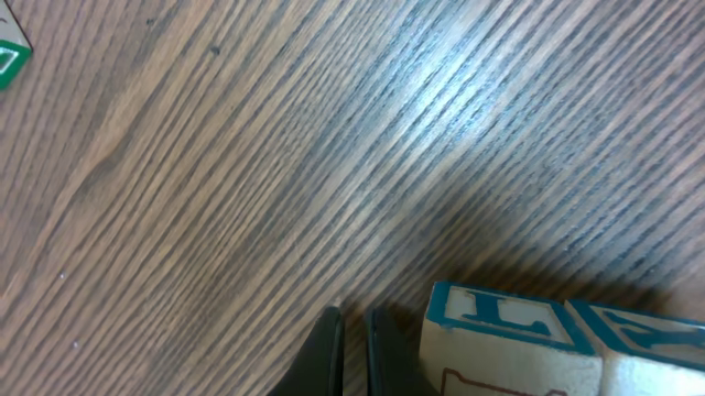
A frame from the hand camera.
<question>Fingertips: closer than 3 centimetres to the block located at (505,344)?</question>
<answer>No.</answer>
